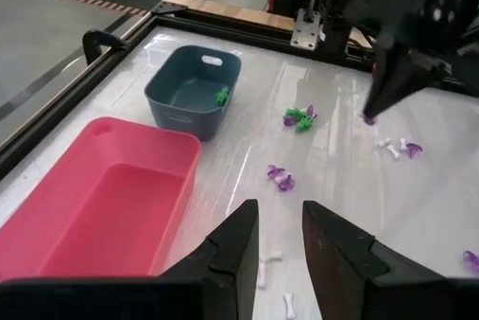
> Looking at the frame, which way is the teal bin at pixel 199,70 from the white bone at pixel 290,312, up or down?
up
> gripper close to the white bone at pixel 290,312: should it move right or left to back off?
left
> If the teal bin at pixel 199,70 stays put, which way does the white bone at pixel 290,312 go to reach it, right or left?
left
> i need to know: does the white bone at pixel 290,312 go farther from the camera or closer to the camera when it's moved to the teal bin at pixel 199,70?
farther
